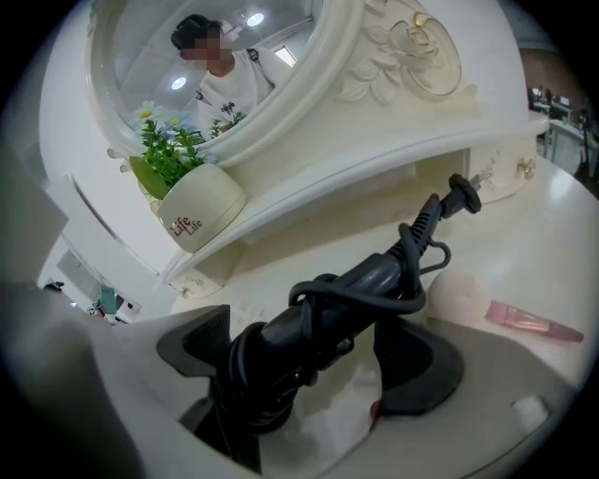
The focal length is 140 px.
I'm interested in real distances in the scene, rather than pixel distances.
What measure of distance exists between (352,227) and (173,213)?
229 millimetres

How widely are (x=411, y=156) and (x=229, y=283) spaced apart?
0.31m

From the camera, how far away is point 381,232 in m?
0.16

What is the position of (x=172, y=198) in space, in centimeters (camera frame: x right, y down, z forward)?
(-14.6, -4.6, 12.6)

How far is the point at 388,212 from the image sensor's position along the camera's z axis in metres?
0.17

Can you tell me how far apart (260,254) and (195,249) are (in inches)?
4.58

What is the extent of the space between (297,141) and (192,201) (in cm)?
15.1

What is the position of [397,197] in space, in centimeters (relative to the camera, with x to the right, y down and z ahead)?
(13.9, -5.9, 17.4)

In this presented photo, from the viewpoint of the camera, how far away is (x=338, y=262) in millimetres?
161

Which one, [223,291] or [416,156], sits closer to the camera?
[416,156]

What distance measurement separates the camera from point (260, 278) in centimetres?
21.3

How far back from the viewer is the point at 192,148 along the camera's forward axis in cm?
12.3

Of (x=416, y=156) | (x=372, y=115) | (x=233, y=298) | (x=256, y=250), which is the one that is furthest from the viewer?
(x=256, y=250)

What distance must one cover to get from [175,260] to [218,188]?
0.678ft

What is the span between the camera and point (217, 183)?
150 millimetres

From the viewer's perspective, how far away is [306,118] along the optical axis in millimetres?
146

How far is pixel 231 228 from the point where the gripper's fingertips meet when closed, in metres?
0.10

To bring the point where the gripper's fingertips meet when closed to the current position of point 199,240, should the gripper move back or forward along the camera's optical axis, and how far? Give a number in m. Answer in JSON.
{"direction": "forward", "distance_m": 0.049}

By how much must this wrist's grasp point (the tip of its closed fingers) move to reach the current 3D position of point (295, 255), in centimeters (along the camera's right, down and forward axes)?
(0.0, -2.8, 10.1)

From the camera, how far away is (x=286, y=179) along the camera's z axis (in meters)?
0.17

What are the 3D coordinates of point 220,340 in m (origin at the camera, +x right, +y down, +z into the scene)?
(-0.057, 0.073, 0.080)

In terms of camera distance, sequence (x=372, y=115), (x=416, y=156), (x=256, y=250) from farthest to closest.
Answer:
(x=256, y=250) > (x=372, y=115) > (x=416, y=156)

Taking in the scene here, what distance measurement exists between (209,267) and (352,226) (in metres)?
0.25

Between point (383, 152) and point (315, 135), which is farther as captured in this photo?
point (315, 135)

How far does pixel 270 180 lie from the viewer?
20.0cm

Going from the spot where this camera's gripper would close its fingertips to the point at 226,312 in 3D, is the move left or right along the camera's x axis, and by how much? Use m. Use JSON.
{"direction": "left", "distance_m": 0.050}

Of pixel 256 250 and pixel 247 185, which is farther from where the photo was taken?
pixel 256 250
